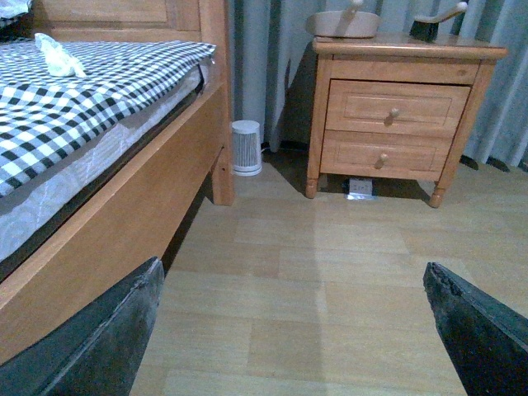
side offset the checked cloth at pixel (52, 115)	Left by 21 centimetres.
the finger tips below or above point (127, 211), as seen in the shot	Below.
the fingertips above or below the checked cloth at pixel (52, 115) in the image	Below.
